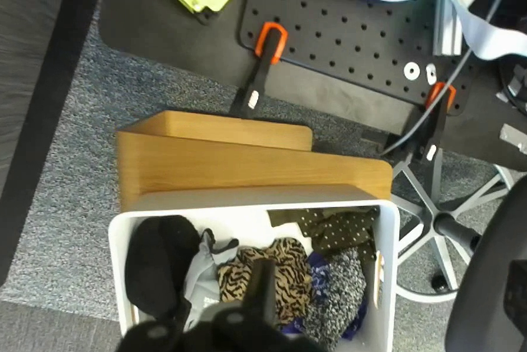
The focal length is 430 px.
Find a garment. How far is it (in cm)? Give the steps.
Pixel: (200, 291)
Opposite edges: (186, 275), (218, 287)
Apparent span = √((218 − 186)² + (287 − 275)²) = 34 px
Real span ≈ 5.5 cm
Depth = focal length × real span ÷ apparent span = 430 × 5.5 ÷ 34 = 69.6 cm
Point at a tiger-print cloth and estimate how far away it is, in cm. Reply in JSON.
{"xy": [286, 251], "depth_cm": 73.0}
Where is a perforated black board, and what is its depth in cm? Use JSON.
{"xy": [357, 39], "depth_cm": 52.5}
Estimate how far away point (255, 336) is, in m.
0.11
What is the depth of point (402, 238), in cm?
141.9
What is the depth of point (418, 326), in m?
1.73
